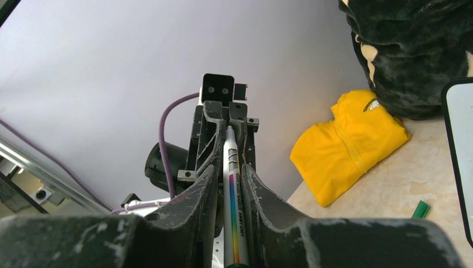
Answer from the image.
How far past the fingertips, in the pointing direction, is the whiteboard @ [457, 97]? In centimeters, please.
10.7
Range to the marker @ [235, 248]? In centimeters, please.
9.7
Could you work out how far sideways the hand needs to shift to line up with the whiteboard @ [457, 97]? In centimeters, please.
23.2 right
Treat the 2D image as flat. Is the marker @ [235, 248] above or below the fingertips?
below
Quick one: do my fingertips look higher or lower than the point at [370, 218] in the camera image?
higher
